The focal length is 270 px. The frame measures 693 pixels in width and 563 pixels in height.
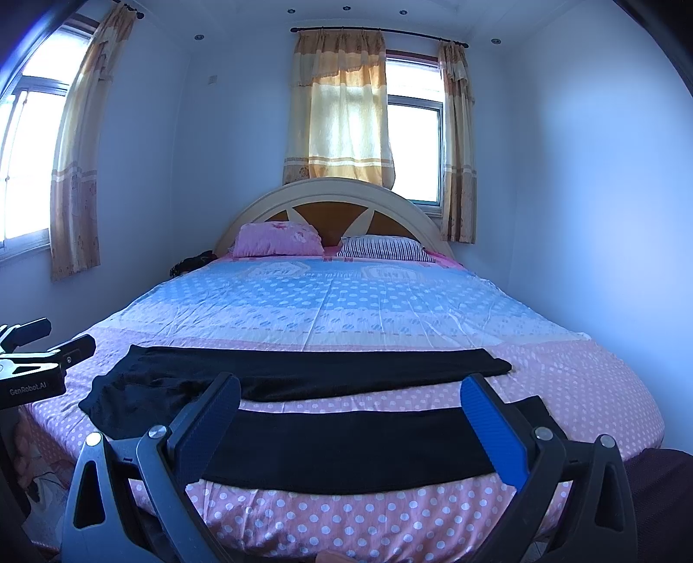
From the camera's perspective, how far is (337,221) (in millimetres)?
1944

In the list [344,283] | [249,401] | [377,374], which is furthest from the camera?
[344,283]

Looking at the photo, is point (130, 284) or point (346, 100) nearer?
point (130, 284)

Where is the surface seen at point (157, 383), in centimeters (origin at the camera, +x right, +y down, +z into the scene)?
(-35.2, 15.9, 38.1)

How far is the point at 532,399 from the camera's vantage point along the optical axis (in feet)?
1.146

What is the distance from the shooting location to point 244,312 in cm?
76.4

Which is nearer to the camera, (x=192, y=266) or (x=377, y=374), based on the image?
(x=377, y=374)

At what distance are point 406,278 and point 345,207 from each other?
0.949m

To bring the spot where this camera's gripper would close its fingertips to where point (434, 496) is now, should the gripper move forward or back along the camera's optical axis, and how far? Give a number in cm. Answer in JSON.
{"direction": "forward", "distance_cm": 10.6}

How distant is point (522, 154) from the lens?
1665mm

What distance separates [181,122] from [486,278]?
309.2 centimetres

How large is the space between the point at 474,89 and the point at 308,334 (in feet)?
8.070

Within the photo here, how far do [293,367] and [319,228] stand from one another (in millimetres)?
1613

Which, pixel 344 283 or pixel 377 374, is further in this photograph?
pixel 344 283

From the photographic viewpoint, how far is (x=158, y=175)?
162.7 centimetres

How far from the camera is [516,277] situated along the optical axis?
6.400ft

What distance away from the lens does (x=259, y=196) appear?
1.929 m

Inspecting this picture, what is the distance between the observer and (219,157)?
1.806m

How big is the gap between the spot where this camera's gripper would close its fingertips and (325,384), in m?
0.330

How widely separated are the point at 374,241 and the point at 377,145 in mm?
802

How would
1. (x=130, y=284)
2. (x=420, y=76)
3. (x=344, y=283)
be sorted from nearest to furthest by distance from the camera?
(x=344, y=283), (x=130, y=284), (x=420, y=76)

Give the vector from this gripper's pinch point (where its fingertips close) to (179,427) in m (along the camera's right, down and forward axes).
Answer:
(-0.056, 0.006, -0.063)

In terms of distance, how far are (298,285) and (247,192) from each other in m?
1.334

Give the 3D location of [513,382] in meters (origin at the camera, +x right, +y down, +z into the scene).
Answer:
(0.317, 0.162, 0.423)

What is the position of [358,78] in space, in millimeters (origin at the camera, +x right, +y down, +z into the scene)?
(85, -1788, 1622)

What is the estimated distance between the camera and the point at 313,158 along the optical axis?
1.823 meters

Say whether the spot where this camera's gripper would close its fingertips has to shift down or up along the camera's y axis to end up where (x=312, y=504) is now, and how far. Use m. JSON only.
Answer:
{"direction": "down", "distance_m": 0.198}
